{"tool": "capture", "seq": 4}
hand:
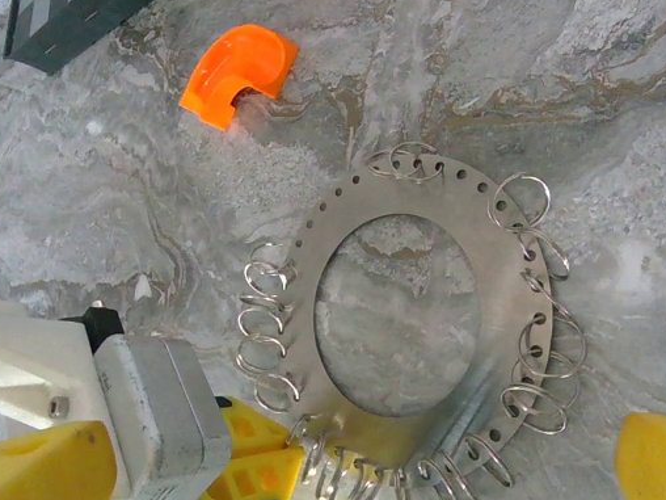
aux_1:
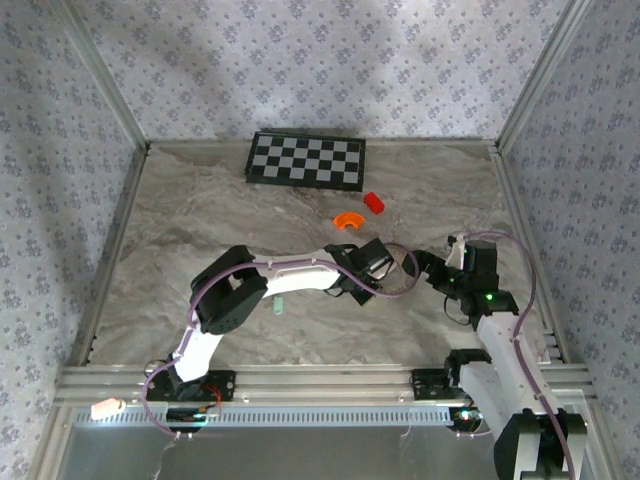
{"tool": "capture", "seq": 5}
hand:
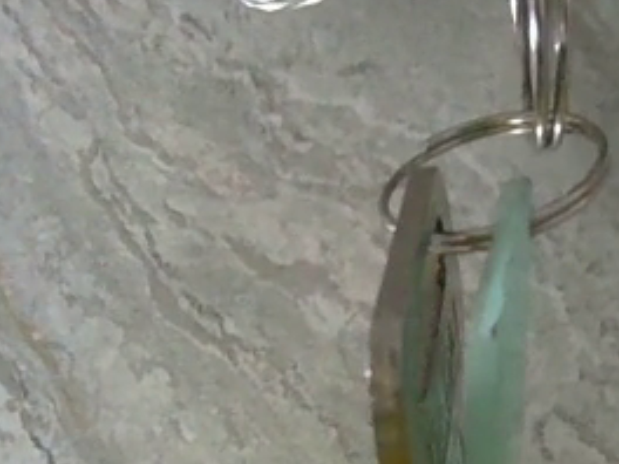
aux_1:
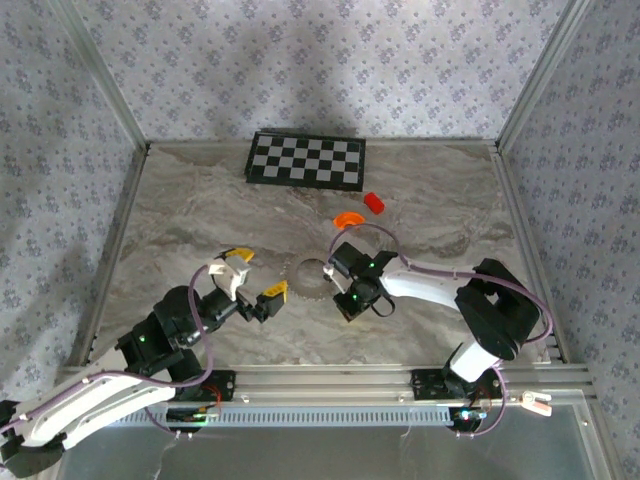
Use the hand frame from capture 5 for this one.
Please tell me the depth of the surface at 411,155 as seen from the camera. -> Approximately 93 millimetres
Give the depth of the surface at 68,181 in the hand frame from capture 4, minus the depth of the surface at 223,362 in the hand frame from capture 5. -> 360 millimetres
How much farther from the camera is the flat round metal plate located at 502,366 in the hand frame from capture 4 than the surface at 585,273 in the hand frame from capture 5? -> 96 millimetres
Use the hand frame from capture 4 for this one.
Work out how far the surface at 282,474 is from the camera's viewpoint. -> Approximately 206 millimetres
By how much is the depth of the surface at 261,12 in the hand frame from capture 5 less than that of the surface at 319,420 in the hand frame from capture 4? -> 141 millimetres
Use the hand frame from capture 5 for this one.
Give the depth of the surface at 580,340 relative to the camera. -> Approximately 91 millimetres
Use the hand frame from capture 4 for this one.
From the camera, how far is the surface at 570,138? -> Approximately 181 millimetres
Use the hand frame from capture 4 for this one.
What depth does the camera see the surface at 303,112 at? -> Approximately 277 millimetres
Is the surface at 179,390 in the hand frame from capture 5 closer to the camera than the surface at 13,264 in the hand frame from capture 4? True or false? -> True
